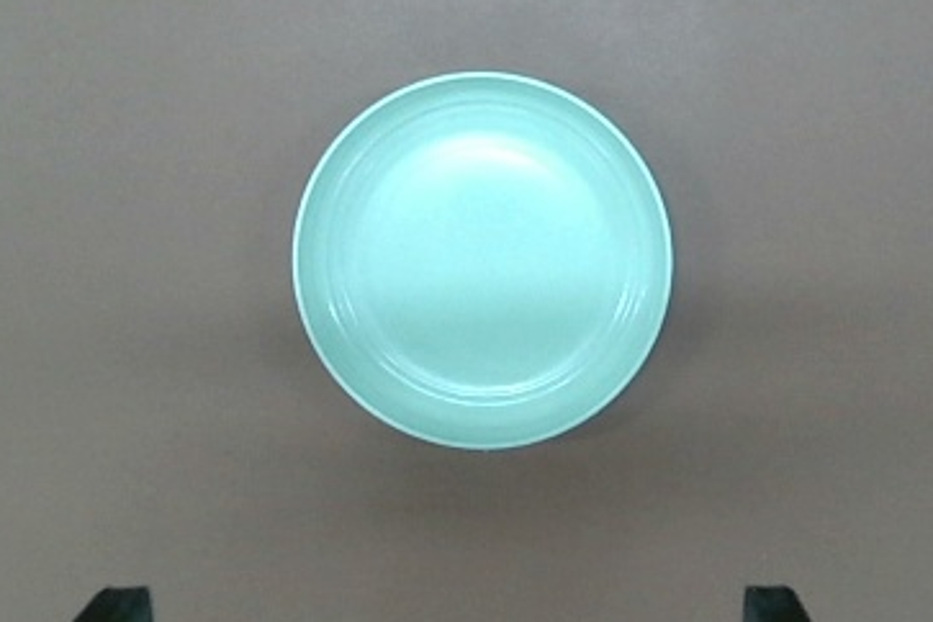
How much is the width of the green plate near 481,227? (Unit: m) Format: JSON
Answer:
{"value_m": 0.196}
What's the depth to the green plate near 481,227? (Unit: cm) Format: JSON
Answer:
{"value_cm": 53.2}
